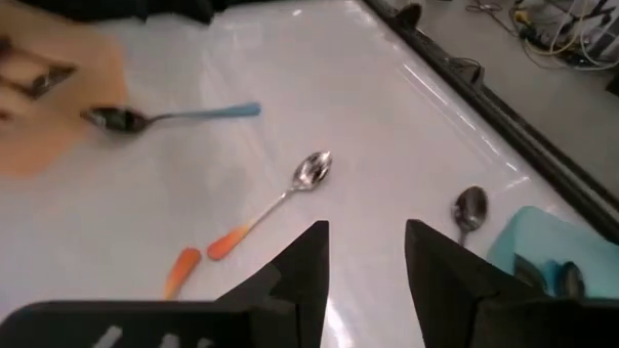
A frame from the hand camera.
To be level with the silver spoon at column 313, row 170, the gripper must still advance 27.2 cm.
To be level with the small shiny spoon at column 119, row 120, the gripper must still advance 29.0 cm.
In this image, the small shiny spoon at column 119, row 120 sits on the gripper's left.
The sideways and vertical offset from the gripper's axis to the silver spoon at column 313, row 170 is 3.2 cm to the left and 7.3 cm down.
